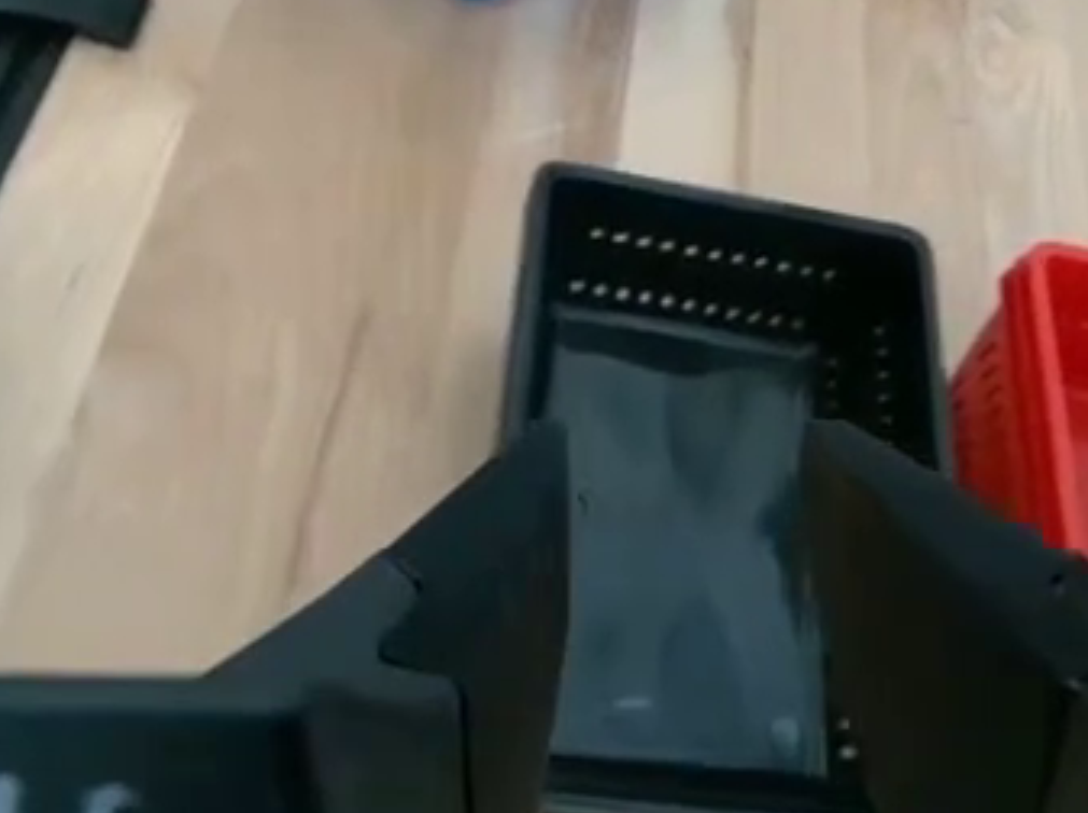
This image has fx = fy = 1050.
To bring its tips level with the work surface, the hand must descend 19.0 centimetres.
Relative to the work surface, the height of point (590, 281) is 2.3 centimetres.
